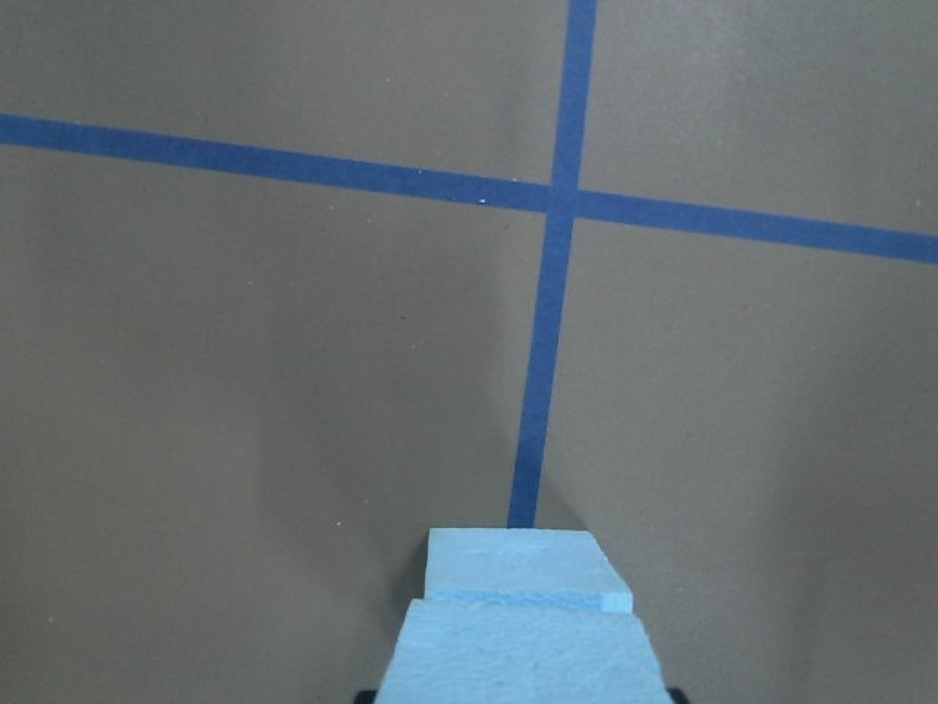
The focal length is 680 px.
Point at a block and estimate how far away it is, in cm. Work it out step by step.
Position in the image: (479, 565)
Endpoints: (428, 560), (616, 573)
Apparent size = √((616 - 428)² + (573 - 560)²) = 188 px
Actual size ≈ 5.8 cm
Distance from the camera = focal length · actual size / apparent size = 680 · 5.8 / 188 = 21.0 cm
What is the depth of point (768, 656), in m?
0.258
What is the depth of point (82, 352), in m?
0.242
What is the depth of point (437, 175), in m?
0.243
